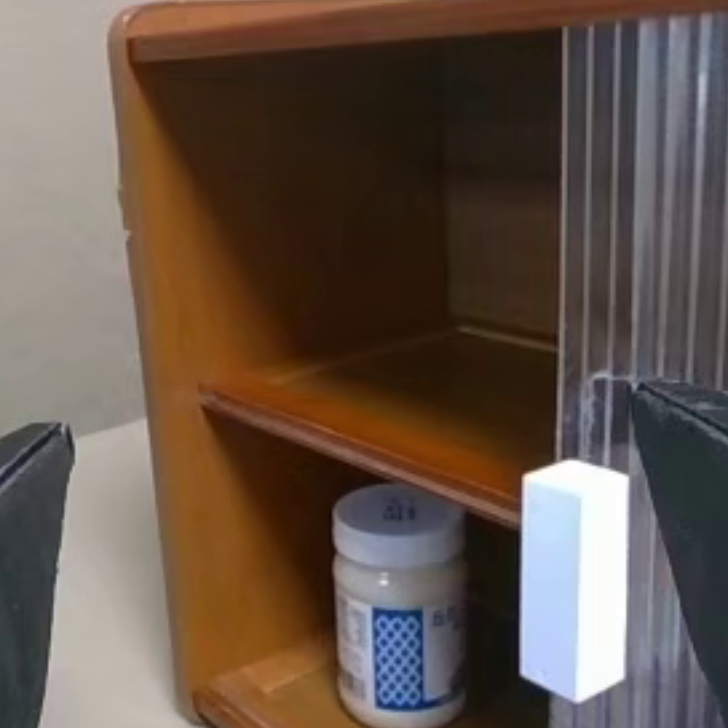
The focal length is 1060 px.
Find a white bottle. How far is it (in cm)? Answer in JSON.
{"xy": [400, 568], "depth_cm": 40.6}
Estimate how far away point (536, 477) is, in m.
0.274
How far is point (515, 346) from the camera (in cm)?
49.2
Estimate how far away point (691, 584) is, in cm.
9.2
